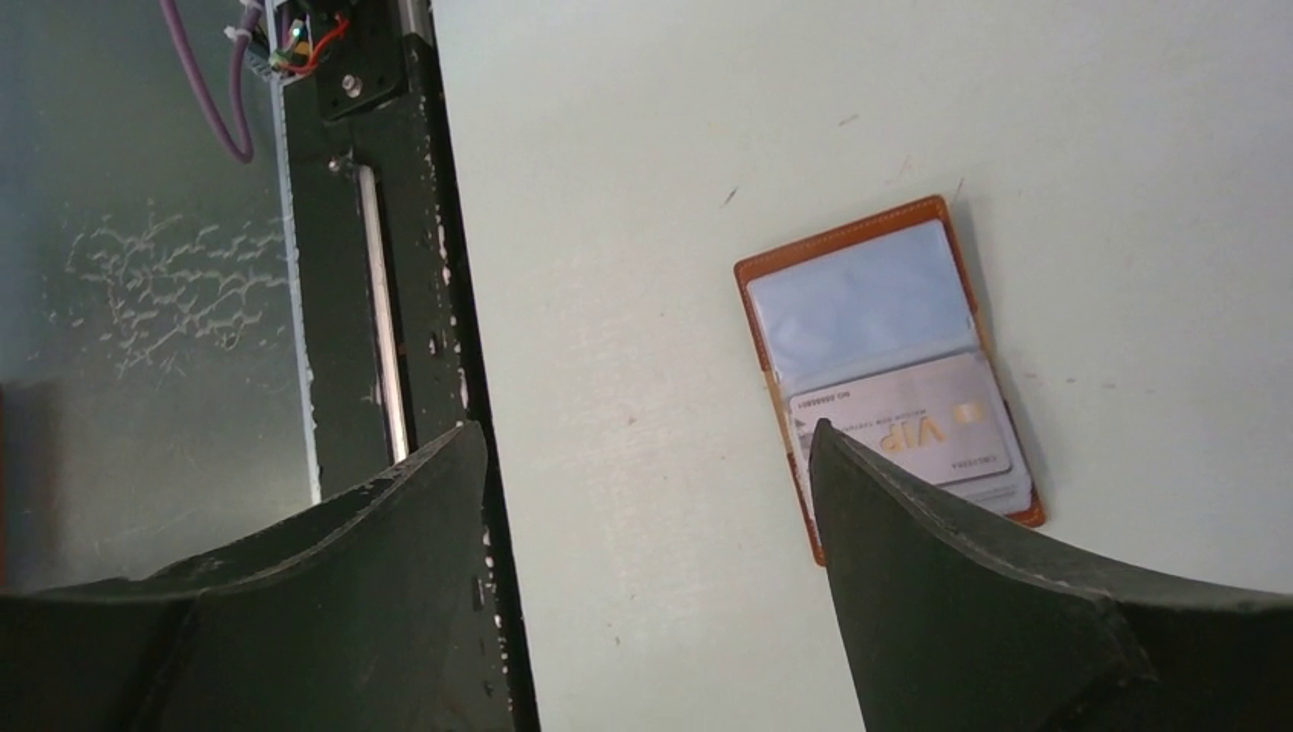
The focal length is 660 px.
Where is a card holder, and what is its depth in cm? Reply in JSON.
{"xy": [872, 349], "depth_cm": 31.2}
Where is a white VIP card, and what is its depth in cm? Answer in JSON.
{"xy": [918, 412], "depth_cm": 29.8}
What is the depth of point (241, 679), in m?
0.060
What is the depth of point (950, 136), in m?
0.323
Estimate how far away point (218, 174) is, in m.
0.494
